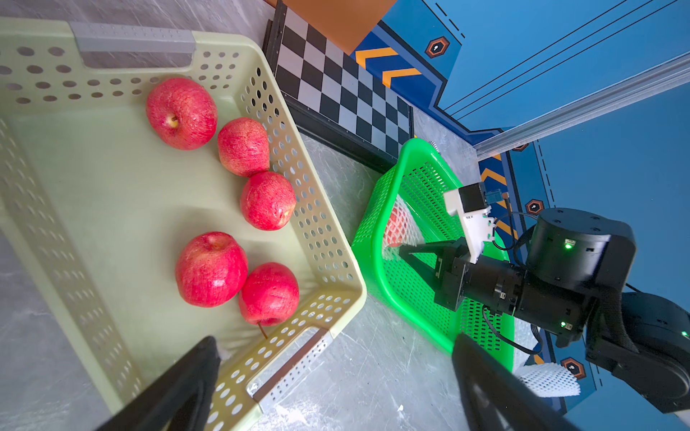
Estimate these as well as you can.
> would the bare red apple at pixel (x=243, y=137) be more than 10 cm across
No
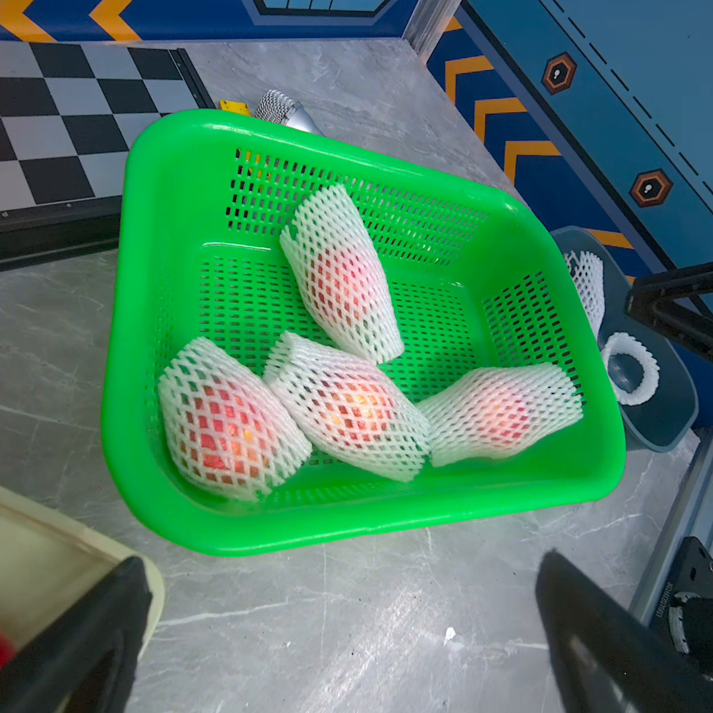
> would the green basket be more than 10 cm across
Yes
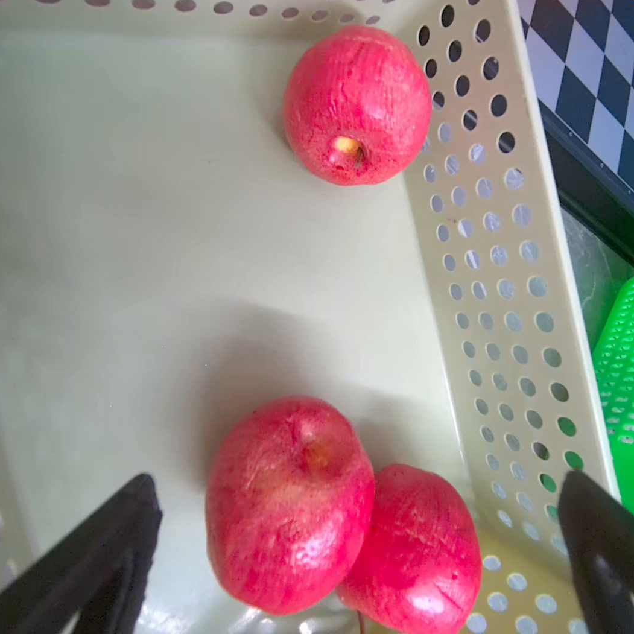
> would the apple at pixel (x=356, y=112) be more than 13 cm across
No
